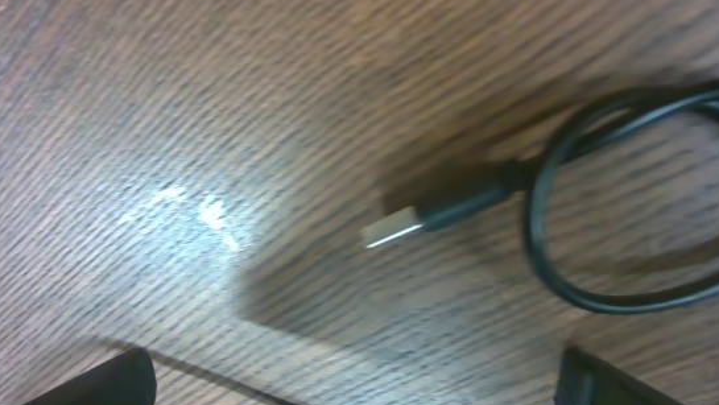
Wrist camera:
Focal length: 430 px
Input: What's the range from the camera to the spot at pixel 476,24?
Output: About 83 mm
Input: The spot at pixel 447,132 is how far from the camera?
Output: About 89 mm
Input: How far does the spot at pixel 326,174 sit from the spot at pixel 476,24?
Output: About 44 mm
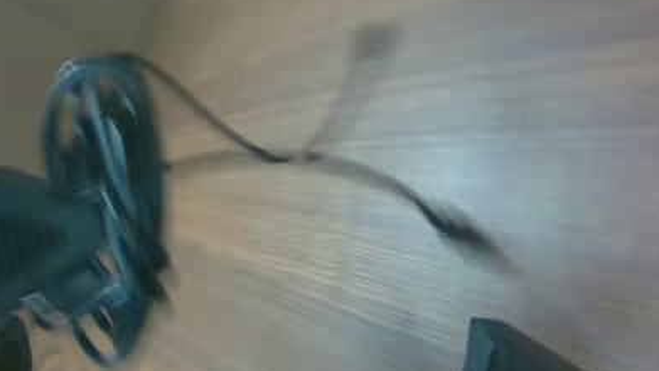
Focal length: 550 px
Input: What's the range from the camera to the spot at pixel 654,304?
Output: About 221 mm
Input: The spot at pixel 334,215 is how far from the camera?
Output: About 369 mm
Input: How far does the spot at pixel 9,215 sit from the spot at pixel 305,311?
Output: About 210 mm
